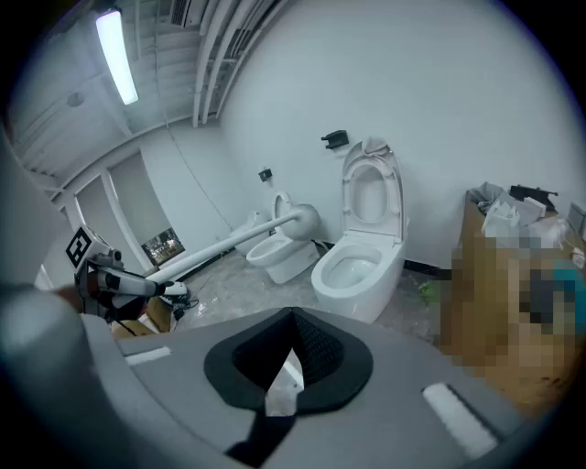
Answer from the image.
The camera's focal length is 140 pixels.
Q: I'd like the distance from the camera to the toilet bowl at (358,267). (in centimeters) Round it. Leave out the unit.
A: 85
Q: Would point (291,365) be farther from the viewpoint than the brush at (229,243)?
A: Yes.
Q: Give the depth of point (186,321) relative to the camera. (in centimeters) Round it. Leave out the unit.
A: 123
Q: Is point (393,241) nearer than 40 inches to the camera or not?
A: Yes.
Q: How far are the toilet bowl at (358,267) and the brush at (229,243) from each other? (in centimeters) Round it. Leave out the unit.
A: 85
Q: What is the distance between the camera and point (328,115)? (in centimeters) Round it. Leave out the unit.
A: 85
